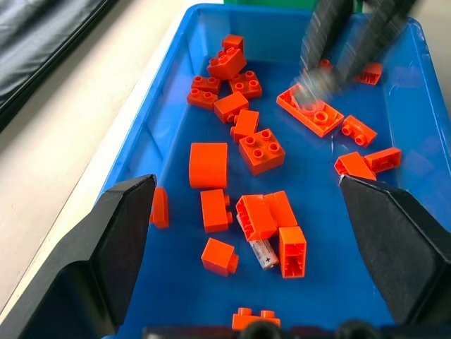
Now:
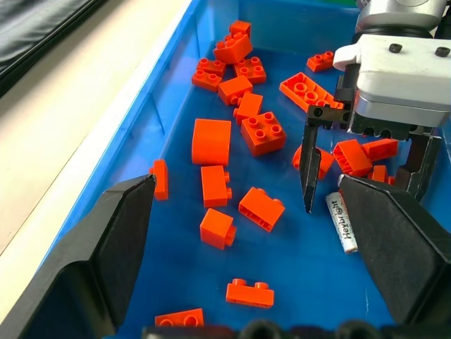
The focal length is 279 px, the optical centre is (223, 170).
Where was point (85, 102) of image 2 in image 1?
[83, 129]
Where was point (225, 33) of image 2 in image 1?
[218, 48]
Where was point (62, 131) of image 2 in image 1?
[61, 161]
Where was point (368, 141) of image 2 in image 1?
[370, 152]
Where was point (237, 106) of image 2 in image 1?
[234, 124]
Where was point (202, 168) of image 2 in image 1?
[202, 193]
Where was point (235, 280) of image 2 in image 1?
[240, 310]
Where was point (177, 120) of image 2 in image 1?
[175, 142]
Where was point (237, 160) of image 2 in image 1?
[236, 181]
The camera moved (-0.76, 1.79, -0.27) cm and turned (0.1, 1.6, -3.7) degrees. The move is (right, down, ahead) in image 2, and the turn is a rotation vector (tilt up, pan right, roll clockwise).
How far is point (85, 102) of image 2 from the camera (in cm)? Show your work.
In image 1: (83, 129)
Lens distortion: small
Without the rotation = (83, 129) rotated by (-0.1, -1.6, 3.7) degrees = (76, 120)
Disparity in y = 120 - 102 = 18 px
Pixels from centre = 120 - 170 = -50 px
Depth = (focal length × move down - pixels from centre × move ahead) / disparity = (279 × 1.79 - (-50) × (-0.27)) / 18 = (499.41 - 13.5) / 18 = 485.91 / 18 = 27.0 cm
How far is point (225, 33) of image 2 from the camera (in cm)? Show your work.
In image 1: (218, 48)
Lens distortion: small
Without the rotation = (218, 48) rotated by (-0.1, -1.6, 3.7) degrees = (218, 48)
Disparity in y = 48 - 33 = 15 px
Pixels from centre = 48 - 170 = -122 px
Depth = (focal length × move down - pixels from centre × move ahead) / disparity = (279 × 1.79 - (-122) × (-0.27)) / 15 = (499.41 - 32.94) / 15 = 466.47 / 15 = 31.1 cm
